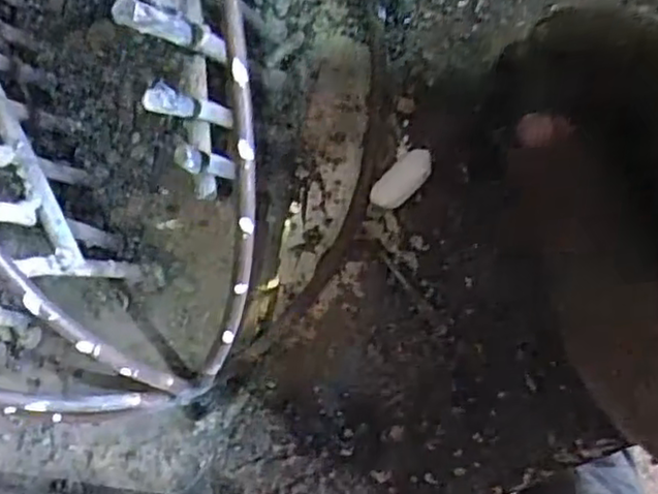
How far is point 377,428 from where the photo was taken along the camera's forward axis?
239 millimetres

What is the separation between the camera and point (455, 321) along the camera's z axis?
23.7 centimetres

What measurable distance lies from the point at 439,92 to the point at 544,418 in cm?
11.3

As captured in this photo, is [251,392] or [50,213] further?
[251,392]

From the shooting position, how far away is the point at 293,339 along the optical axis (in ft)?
0.817

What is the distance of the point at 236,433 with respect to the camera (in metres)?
0.250

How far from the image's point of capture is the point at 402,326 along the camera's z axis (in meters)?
0.240

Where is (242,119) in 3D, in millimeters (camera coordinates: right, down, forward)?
(-22, -33, 185)

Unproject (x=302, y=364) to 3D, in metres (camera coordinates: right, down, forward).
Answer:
(-0.009, 0.041, 0.248)

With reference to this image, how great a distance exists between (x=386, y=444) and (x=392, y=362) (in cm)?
2.7

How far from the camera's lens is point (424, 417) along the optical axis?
236mm

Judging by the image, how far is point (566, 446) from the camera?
0.228 m

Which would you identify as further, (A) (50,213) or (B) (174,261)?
(B) (174,261)

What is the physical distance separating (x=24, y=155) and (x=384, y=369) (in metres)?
0.131

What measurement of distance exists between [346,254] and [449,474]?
81mm

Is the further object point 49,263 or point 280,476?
point 280,476

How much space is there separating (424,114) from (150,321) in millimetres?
122

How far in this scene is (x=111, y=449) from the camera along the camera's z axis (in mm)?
258

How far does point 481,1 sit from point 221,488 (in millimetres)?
191

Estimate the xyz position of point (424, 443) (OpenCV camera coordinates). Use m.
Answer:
(0.032, 0.065, 0.235)

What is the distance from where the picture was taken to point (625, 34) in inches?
6.65
